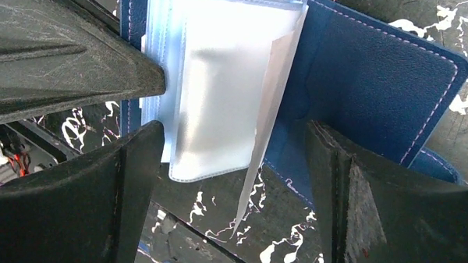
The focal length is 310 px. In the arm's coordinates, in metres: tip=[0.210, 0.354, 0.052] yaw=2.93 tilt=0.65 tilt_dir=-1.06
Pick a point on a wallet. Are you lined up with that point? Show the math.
Wallet: at (370, 79)
Where the gripper would land if lowered vertically: (233, 125)
Error right in the image ≈ 0.057 m
Error up in the image ≈ 0.030 m
Image right, in the arm's axes = (cos(yaw), sin(yaw)) = (cos(2.93), sin(2.93)) = (-0.978, 0.210)
Image up, in the arm's axes = (-sin(yaw), cos(yaw)) = (-0.210, -0.978)
Move = error right × image right + error up × image up = 0.057 × (-0.978, 0.210) + 0.030 × (-0.210, -0.978) = (-0.062, -0.017) m
Goal = tip + move = (0.210, 0.354) + (-0.062, -0.017) = (0.148, 0.337) m
Distance to move = √((-0.062)² + (-0.017)²) = 0.064 m
Lined up (within 0.02 m)? 0.064 ≥ 0.02, so no
